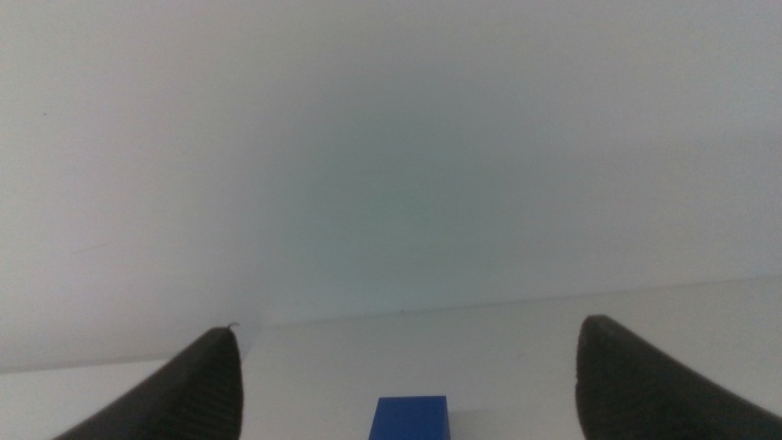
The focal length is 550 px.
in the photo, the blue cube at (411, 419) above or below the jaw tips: below
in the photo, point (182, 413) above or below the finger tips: below
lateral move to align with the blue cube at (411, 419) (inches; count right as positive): 0.4
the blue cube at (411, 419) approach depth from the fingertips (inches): 8.2
